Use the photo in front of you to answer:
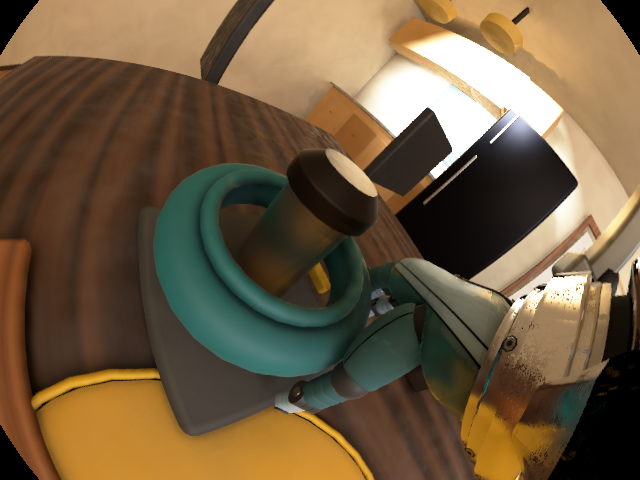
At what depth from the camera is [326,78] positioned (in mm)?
2571

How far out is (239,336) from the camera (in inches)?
2.57

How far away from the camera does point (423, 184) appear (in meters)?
1.811

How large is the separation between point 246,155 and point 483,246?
167.9 centimetres

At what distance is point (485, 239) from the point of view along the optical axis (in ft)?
4.330

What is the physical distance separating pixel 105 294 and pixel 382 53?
382.5cm

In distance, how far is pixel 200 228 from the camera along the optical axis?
0.077 metres

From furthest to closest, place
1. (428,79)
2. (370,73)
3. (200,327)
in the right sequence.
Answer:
(370,73), (428,79), (200,327)

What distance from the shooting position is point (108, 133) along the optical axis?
0.145 meters

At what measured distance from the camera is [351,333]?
0.316 feet

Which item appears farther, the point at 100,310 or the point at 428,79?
the point at 428,79

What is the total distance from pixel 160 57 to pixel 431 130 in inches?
105.47

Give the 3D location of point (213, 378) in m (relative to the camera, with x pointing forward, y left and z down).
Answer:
(0.097, 0.059, 0.077)

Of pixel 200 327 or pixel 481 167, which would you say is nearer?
pixel 200 327

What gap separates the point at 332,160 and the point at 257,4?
716 mm

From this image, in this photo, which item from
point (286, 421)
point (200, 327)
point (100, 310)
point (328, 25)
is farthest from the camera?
point (328, 25)

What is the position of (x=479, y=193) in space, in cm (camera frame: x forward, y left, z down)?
(134.2, -119.2, -34.8)

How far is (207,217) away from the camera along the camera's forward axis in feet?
0.257

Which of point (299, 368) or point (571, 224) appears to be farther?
point (571, 224)

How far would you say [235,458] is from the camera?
7.7cm

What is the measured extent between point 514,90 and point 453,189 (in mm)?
1430

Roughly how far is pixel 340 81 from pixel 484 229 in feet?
9.155

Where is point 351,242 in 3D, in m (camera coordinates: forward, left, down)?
(0.136, -0.019, 0.002)
